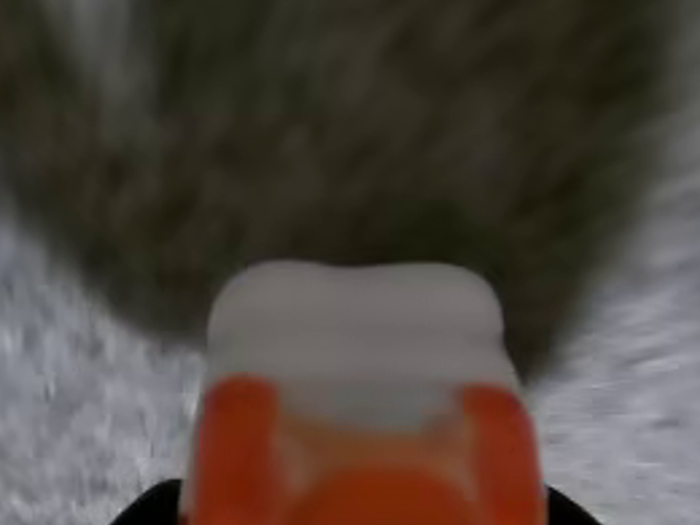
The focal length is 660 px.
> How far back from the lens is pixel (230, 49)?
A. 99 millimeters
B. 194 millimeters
A
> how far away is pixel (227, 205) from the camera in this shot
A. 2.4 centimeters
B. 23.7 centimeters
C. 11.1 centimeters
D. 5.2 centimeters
C
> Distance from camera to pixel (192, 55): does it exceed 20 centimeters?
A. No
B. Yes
A
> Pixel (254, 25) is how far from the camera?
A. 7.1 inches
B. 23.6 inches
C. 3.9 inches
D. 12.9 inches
C
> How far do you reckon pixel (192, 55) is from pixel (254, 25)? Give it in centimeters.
1.1 centimeters
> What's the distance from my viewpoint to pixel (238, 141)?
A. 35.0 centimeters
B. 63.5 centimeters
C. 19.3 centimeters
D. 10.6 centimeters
D
